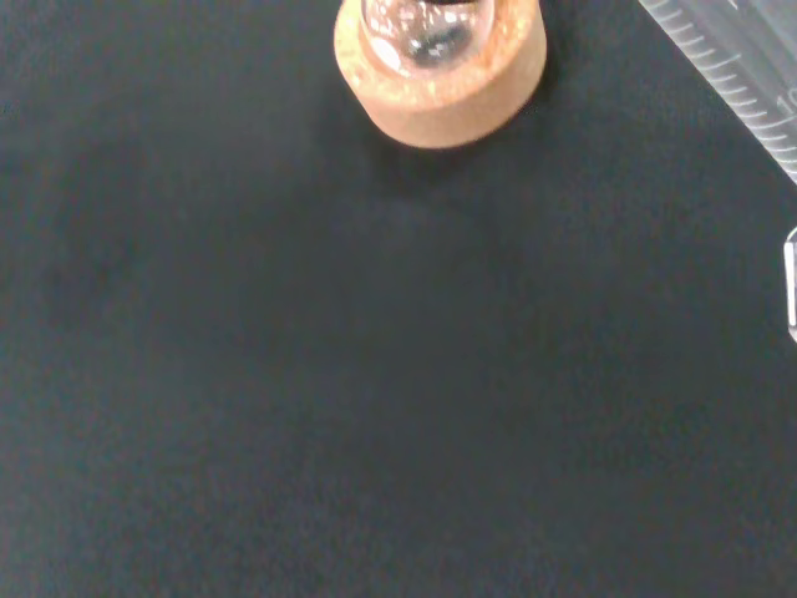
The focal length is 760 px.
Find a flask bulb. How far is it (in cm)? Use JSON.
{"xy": [424, 29], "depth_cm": 27.4}
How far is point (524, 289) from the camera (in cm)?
27.3
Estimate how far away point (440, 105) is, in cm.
27.8
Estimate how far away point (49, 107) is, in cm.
38.0
